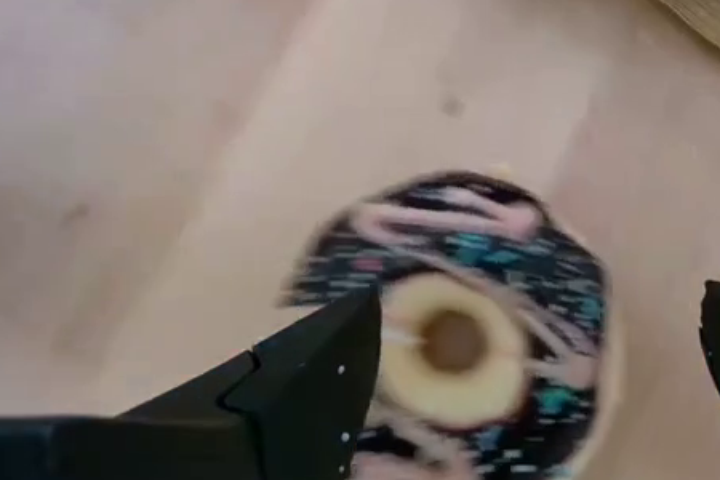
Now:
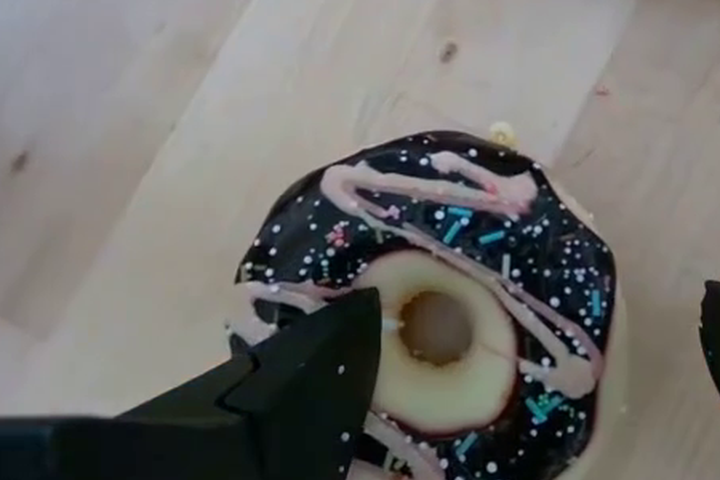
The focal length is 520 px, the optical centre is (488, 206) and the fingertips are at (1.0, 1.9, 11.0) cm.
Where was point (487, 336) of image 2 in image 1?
[499, 341]
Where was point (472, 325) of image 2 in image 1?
[486, 333]
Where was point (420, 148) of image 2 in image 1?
[433, 185]
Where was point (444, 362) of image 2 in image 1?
[462, 367]
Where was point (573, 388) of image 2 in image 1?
[575, 380]
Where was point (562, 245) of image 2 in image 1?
[561, 260]
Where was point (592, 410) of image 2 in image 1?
[594, 399]
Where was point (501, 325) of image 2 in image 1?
[510, 331]
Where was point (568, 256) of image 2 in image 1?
[567, 268]
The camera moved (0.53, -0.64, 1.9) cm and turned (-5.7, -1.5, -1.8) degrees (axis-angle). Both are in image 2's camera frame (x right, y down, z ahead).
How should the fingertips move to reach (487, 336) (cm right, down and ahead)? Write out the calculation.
Same point in image 1: (499, 341)
Lens distortion: small
Corrected for the turn = (499, 341) rotated by (5.7, 1.5, 1.8) degrees = (509, 288)
Disparity in y = 288 − 336 = -48 px
Pixels from centre = 288 − 206 = 82 px
Depth = (focal length × move down − pixels from centre × move ahead) / disparity = (520 × (-0.64) − 82 × 1.9) / (-48) = (-332.8 − 155.8) / (-48) = -488.6 / (-48) = 10.2 cm
Right of the camera = (x − centre x) × depth / focal length = (487 − 488) × 10.2 / 520 = 0.0 cm
Down from the camera = (y − centre y) × depth / focal length = (336 − 206) × 10.2 / 520 = 2.5 cm
Offset = (right, down, depth) − fingertips = (0.0, 2.5, 10.2) − (1.0, 1.9, 11.0) = (-1.0, 0.6, -0.8) cm
Between the fingers? yes
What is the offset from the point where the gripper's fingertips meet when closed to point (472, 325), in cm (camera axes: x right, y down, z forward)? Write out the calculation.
Same point in image 1: (486, 333)
Lens distortion: small
Corrected for the turn = (486, 333) rotated by (5.7, 1.5, 1.8) degrees = (496, 279)
Disparity in y = 279 − 325 = -46 px
Pixels from centre = 279 − 206 = 73 px
Depth = (focal length × move down − pixels from centre × move ahead) / disparity = (520 × (-0.64) − 73 × 1.9) / (-46) = (-332.8 − 138.7) / (-46) = -471.5 / (-46) = 10.2 cm
Right of the camera = (x − centre x) × depth / focal length = (472 − 488) × 10.2 / 520 = -0.3 cm
Down from the camera = (y − centre y) × depth / focal length = (325 − 206) × 10.2 / 520 = 2.3 cm
Offset = (right, down, depth) − fingertips = (-0.3, 2.3, 10.2) − (1.0, 1.9, 11.0) = (-1.3, 0.4, -0.8) cm
Between the fingers? yes
